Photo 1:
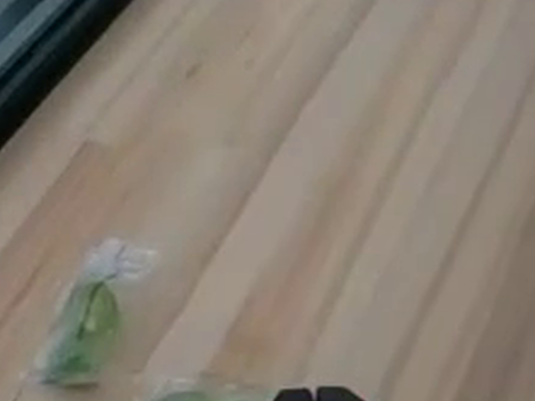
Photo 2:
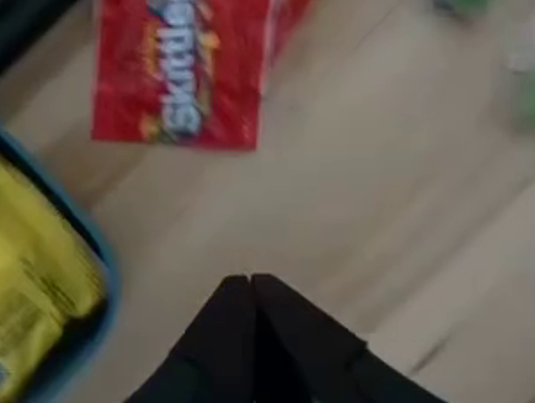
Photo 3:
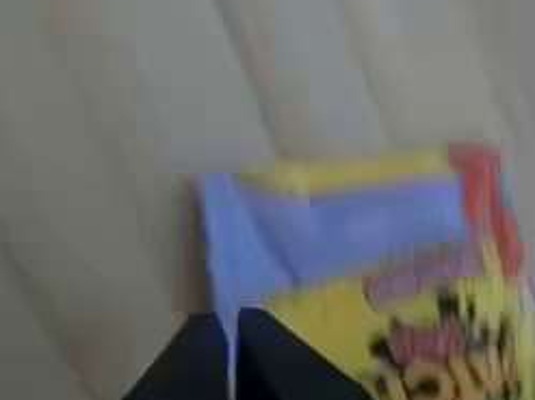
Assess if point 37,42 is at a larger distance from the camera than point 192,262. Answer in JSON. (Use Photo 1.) {"value": true}
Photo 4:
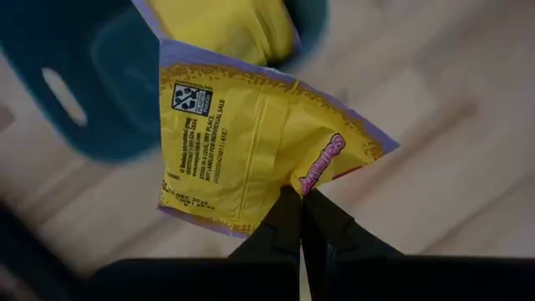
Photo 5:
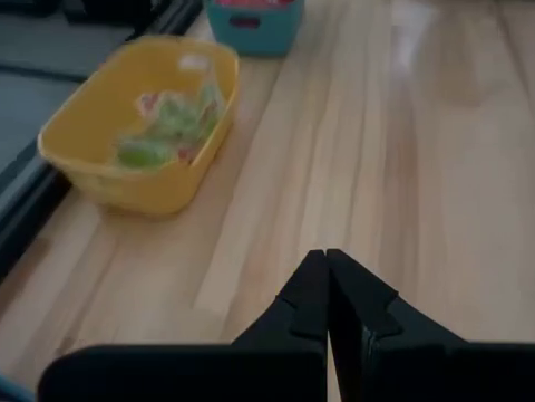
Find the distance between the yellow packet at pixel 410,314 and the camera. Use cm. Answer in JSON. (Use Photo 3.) {"value_cm": 14.4}
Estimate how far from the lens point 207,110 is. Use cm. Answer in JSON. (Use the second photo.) {"value_cm": 22.8}
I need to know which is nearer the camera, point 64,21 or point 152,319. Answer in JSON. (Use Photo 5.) {"value": "point 152,319"}
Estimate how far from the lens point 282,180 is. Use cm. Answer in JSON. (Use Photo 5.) {"value_cm": 29.5}
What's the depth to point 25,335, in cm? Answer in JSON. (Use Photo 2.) {"value_cm": 19.0}
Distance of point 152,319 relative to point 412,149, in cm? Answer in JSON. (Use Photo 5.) {"value_cm": 24.7}
